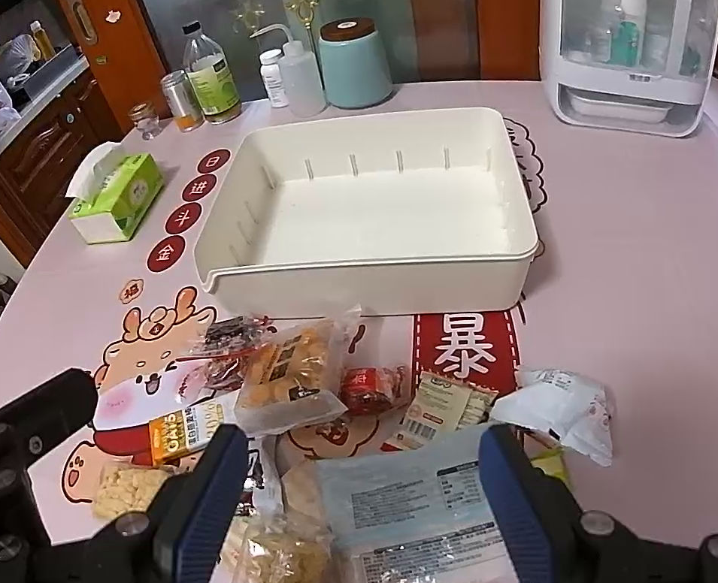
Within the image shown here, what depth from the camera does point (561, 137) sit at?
0.59 m

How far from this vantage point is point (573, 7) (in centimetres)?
47.1

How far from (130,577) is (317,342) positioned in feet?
1.02

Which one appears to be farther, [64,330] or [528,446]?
[64,330]

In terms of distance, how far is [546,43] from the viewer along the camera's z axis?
1.829 ft

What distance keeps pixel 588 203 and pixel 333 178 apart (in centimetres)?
32.8

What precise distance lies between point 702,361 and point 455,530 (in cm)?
29.0

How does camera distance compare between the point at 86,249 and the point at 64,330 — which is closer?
the point at 64,330

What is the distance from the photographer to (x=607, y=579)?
0.06 meters

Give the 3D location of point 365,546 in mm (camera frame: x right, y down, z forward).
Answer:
(4, 179, 288)

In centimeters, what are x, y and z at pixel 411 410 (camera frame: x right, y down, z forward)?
(4.3, 9.7, 36.4)

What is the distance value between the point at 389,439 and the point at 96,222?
51.2 cm

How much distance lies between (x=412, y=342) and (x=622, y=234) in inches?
11.03

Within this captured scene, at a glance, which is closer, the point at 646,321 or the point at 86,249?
the point at 646,321

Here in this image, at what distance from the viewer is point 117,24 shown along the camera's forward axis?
2.304ft

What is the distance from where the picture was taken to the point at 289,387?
337mm

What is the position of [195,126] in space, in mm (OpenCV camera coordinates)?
(-307, -313, 790)

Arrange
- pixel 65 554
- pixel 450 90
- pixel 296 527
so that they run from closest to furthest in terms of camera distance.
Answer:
pixel 65 554
pixel 296 527
pixel 450 90

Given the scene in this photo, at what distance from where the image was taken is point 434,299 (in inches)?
16.39

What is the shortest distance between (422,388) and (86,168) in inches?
21.75

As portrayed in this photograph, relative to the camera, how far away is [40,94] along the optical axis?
132.2 cm

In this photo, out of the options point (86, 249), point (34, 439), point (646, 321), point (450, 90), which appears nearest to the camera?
point (34, 439)

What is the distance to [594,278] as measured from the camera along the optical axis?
17.02 inches
